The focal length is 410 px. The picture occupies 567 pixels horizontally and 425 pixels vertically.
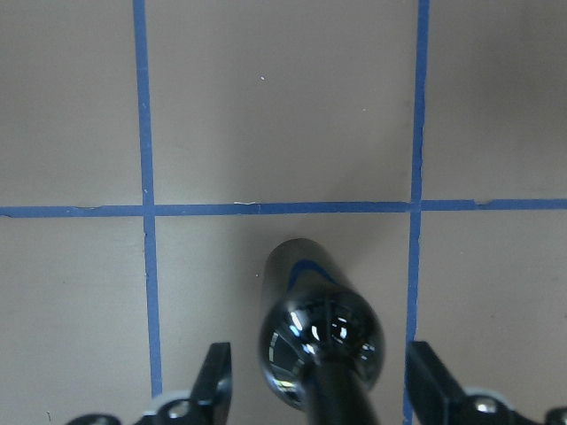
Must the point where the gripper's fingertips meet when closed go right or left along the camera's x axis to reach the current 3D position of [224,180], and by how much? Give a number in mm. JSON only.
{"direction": "left", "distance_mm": 68}

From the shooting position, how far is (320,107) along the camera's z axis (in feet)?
1.191

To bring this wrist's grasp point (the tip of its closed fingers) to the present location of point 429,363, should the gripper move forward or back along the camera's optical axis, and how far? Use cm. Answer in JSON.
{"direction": "back", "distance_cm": 2.5}

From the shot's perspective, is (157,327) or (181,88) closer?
(181,88)

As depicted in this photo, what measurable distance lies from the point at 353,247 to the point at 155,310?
193 millimetres

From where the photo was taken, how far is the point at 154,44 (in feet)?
1.152

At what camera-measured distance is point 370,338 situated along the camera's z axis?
214 millimetres

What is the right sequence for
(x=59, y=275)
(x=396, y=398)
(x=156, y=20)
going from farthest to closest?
(x=396, y=398) → (x=59, y=275) → (x=156, y=20)

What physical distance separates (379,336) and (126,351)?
26.5 centimetres

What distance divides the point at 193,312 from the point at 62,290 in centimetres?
12.1

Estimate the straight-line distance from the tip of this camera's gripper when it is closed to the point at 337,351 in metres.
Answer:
0.039

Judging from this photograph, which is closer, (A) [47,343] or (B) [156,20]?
(B) [156,20]

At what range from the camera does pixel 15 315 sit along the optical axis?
376mm

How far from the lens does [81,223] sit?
368 mm

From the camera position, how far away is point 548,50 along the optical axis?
364 millimetres

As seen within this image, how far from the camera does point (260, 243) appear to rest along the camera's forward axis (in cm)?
37.6

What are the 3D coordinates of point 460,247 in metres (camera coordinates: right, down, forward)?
(0.162, 0.034, 0.384)

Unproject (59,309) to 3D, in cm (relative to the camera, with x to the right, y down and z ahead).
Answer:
(-21.0, 9.0, 37.7)

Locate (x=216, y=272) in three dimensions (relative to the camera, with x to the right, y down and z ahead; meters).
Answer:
(-0.065, 0.056, 0.378)

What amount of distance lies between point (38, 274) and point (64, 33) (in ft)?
0.703

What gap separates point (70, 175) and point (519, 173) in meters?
0.406

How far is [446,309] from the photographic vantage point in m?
0.391

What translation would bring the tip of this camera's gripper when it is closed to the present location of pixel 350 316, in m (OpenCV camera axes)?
(0.021, -0.004, 0.053)

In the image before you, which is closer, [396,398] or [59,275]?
[59,275]

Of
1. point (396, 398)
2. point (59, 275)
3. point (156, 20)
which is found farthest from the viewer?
point (396, 398)

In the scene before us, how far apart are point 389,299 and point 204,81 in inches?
10.29

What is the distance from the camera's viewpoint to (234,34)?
0.352 metres
